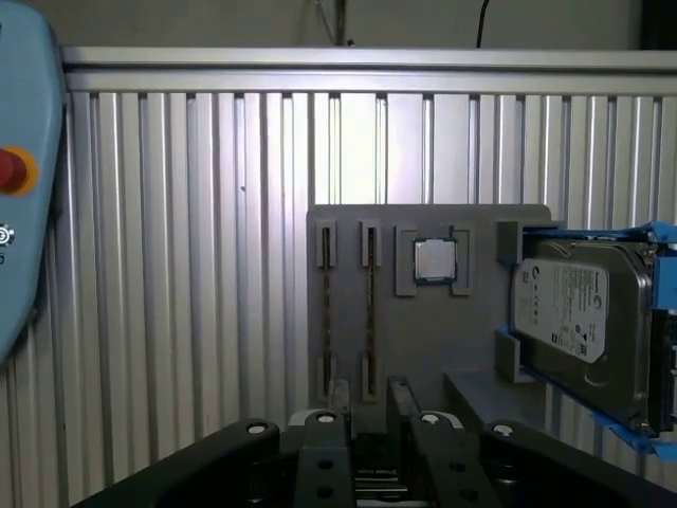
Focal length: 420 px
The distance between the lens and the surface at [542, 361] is 11.8 inches.
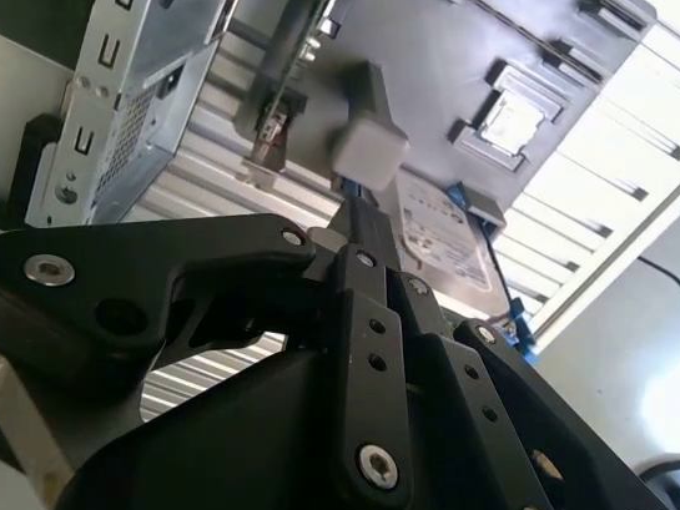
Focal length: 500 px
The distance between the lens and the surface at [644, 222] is 15.7 inches.
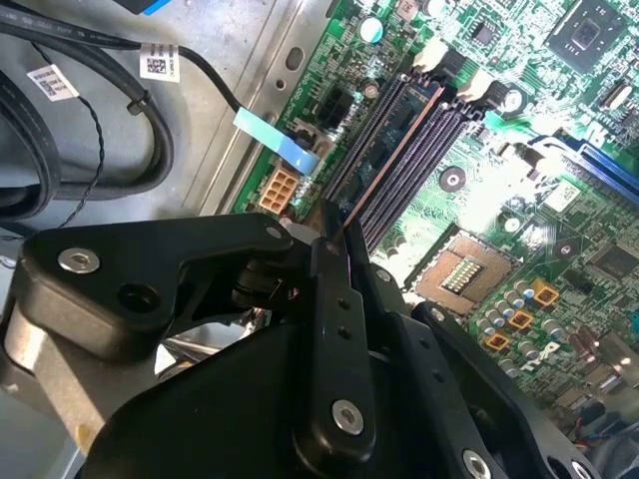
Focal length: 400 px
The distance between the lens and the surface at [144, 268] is 3.0 inches.
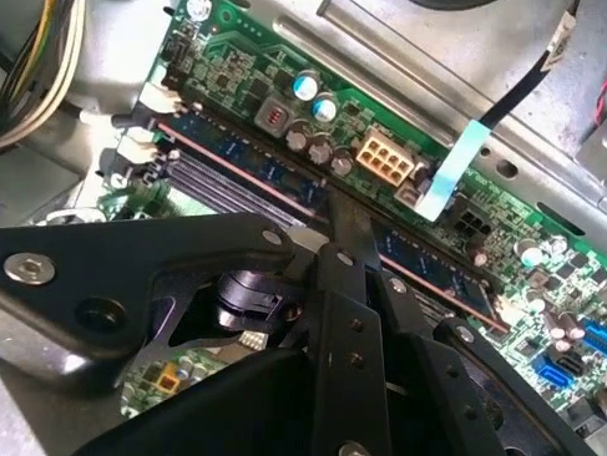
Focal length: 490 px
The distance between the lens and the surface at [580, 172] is 7.5 inches.
